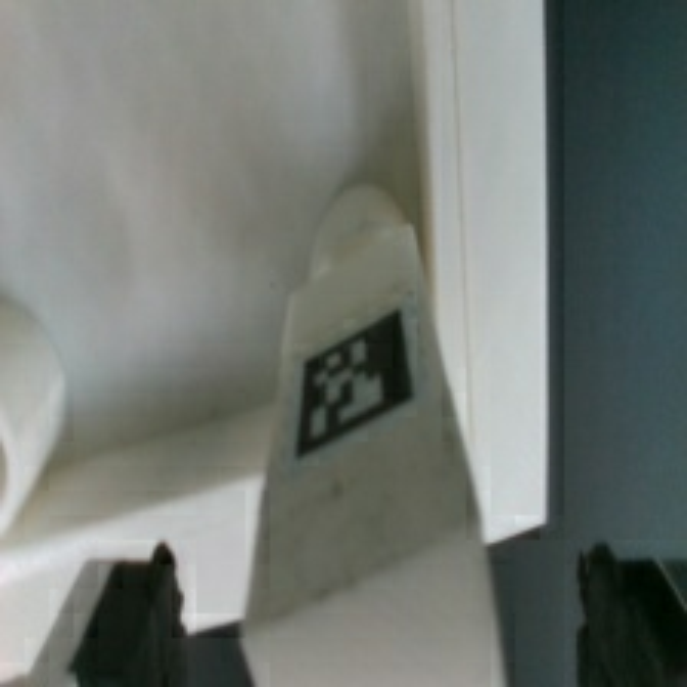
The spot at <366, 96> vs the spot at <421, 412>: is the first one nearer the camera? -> nope
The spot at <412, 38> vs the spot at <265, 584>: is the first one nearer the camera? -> nope
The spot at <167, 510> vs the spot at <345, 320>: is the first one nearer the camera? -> nope
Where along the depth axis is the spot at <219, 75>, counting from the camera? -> approximately 0.138m
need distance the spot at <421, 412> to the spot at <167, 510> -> approximately 0.094m
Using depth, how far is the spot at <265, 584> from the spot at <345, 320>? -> approximately 0.040m
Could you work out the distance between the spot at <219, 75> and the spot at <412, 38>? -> approximately 0.054m
